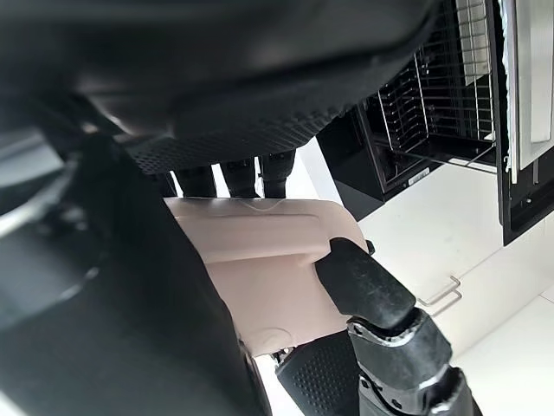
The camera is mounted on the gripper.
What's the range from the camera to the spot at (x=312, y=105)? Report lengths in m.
0.063 m or so.
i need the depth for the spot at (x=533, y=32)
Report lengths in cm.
Roughly 28.3 cm.
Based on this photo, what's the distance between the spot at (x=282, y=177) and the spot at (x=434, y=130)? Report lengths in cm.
~51.5 cm
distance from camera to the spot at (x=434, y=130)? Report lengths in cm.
Around 51.4 cm.
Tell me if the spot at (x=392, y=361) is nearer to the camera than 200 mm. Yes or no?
Yes
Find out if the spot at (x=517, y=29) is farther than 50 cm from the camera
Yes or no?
No
